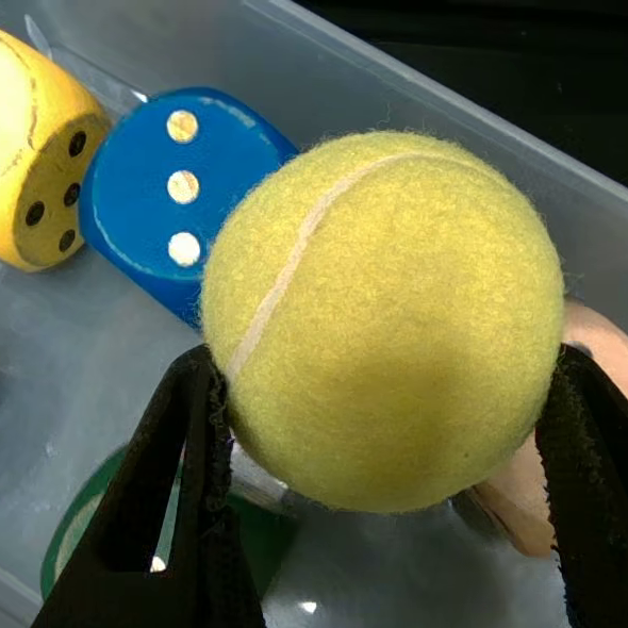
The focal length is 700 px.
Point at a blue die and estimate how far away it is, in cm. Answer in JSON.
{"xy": [191, 150], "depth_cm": 16.7}
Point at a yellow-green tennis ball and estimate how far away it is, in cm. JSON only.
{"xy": [384, 275], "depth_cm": 8.8}
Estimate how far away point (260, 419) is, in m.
0.097
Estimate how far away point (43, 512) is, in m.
0.212
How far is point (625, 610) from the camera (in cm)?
7.5
